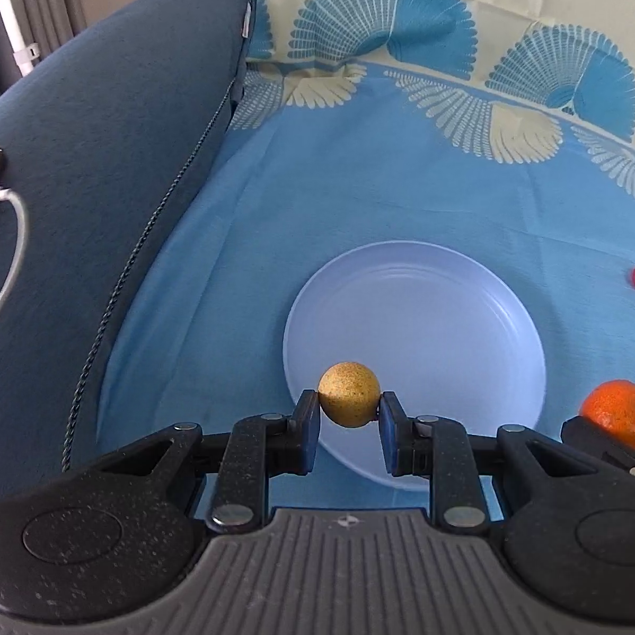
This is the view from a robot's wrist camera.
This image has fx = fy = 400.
From the camera's view, which of the two is not the rightmost: the small yellow-brown round fruit located at (x=349, y=387) or the orange located at (x=616, y=406)? Answer: The small yellow-brown round fruit
Which direction, right or left, would a camera pan that heads away from the orange located at (x=616, y=406)? Answer: Left
